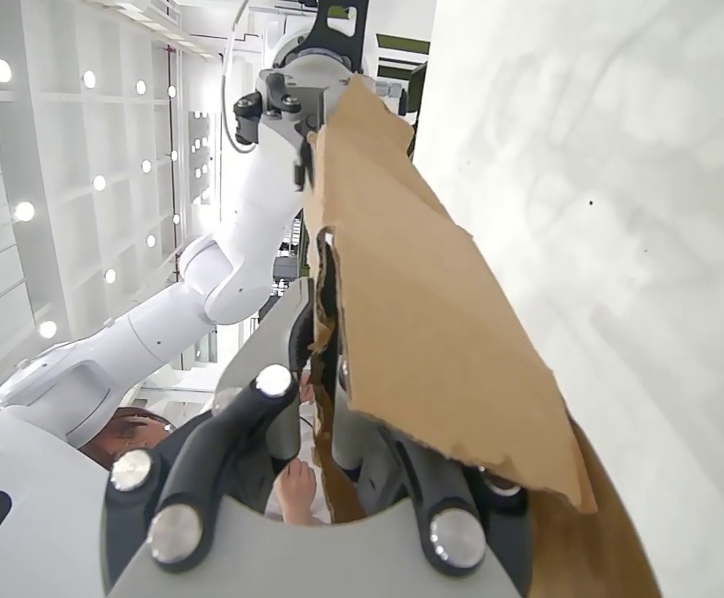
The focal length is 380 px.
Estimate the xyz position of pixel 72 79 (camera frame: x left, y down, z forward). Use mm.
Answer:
(3633, -2747, 4117)

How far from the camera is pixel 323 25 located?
8.98 inches

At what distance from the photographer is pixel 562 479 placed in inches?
2.96

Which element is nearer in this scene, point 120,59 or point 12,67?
point 12,67

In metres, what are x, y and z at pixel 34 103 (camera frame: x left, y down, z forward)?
(3.713, -2.213, 3.682)

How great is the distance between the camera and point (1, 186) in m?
3.57

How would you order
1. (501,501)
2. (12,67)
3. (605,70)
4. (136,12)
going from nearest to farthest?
1. (501,501)
2. (605,70)
3. (12,67)
4. (136,12)

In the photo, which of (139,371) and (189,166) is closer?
(139,371)

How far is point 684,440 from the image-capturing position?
200 millimetres

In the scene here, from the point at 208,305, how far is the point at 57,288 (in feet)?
17.07

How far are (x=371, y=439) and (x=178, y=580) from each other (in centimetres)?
4.5

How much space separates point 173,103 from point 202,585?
7.62m

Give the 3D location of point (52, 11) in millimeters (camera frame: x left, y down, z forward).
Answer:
(3592, -3338, 3643)

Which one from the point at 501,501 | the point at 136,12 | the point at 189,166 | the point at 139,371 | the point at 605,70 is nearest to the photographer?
the point at 501,501

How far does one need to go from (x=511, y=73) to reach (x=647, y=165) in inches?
7.72

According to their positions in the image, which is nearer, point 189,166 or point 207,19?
point 207,19

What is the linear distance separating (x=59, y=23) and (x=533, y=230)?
601.4 centimetres

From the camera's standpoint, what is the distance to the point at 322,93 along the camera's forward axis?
0.639ft

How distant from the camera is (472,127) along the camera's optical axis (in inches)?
17.00

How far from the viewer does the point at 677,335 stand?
20.6cm

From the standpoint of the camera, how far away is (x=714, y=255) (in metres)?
0.18

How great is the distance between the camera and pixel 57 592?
259 millimetres

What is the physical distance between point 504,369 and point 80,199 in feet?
19.58
